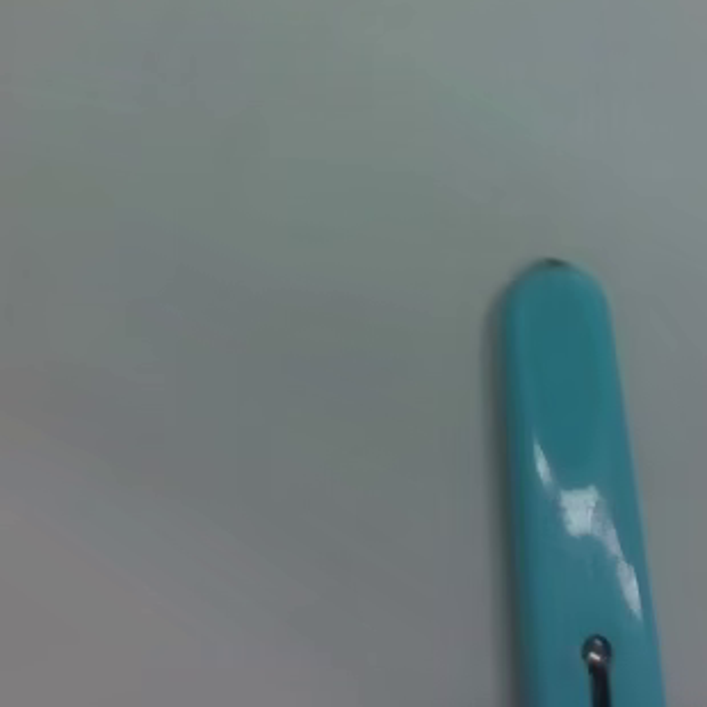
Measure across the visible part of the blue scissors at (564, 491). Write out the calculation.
Real size ≈ 1.9 cm
Endpoints: (495, 495), (638, 487)
Size in the image = √((638 − 495)² + (495 − 487)²) = 143 px
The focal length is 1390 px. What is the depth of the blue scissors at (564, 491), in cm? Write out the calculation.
Distance = focal length × real size ÷ size in the image = 1390 × 1.9 ÷ 143 = 18.5 cm
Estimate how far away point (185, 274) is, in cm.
19.4
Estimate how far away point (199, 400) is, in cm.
19.2
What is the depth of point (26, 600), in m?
0.190
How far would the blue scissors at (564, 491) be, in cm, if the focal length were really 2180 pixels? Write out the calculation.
Distance = focal length × real size ÷ size in the image = 2180 × 1.9 ÷ 143 = 29.0 cm
